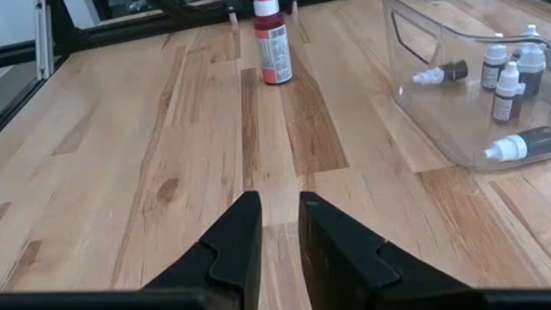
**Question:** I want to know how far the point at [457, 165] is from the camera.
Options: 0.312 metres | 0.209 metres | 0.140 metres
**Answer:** 0.312 metres

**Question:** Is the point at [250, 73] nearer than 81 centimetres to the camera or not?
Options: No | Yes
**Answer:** Yes

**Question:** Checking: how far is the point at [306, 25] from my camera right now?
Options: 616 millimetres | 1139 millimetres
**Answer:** 616 millimetres

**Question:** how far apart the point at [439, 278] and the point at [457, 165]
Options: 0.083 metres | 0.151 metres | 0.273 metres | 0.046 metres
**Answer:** 0.273 metres

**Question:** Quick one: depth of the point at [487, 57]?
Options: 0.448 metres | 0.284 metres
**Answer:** 0.284 metres

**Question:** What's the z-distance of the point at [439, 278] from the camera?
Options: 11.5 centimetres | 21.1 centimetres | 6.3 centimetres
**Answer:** 6.3 centimetres

